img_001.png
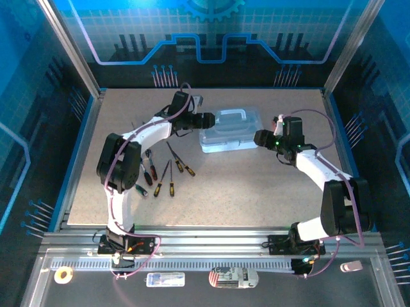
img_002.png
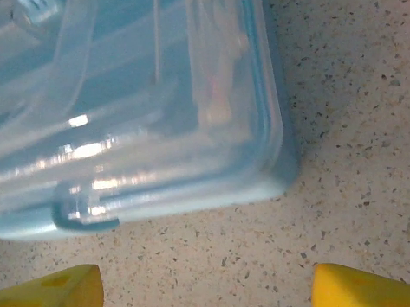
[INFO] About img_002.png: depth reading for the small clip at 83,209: 16 centimeters
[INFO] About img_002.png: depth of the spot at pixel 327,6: 22 centimeters
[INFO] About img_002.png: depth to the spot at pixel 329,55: 21 centimeters
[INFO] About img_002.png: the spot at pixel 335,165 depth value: 19 centimeters
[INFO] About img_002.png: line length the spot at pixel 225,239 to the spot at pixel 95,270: 13 centimeters
